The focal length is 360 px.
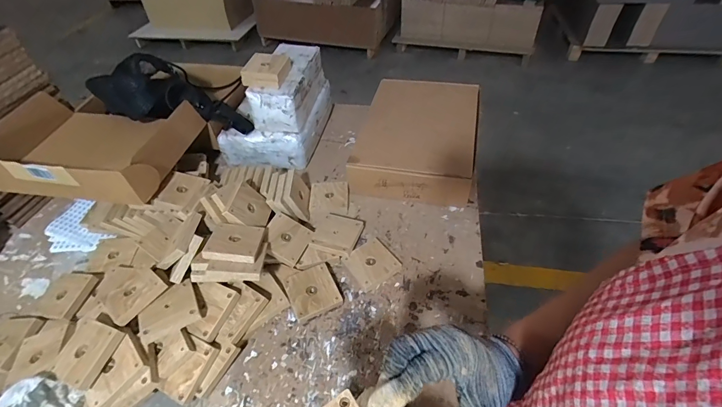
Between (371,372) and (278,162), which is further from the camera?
(278,162)

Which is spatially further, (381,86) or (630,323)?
(381,86)

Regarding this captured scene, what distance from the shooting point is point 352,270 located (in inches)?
25.73

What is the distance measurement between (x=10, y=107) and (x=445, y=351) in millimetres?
986

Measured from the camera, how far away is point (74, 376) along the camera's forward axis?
486 millimetres

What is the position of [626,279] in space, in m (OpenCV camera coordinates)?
(0.177, 0.051, 0.237)

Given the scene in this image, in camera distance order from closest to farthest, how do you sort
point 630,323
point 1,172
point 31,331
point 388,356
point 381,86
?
point 630,323
point 388,356
point 31,331
point 1,172
point 381,86

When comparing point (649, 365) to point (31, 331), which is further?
point (31, 331)

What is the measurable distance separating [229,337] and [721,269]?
56.4 centimetres

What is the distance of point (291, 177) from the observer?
0.734 meters

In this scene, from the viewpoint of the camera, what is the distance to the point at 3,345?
22.41 inches

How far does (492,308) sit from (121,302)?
1.362m

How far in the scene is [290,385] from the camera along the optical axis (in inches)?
21.03

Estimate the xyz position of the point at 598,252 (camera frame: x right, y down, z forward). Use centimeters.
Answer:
(110.7, 22.8, 166.0)

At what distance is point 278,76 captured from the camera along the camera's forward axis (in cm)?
76.3

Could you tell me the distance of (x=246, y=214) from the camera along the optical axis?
66.1 centimetres

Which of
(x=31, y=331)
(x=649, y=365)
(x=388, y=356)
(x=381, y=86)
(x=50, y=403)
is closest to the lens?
(x=649, y=365)

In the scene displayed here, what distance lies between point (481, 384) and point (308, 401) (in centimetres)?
31.4

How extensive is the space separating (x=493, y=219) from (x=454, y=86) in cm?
104.6

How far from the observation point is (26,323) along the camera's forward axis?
589 millimetres

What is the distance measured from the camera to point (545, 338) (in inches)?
13.70

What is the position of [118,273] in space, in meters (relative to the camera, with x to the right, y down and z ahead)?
(-0.444, 0.127, 0.651)

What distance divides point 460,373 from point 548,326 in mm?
122
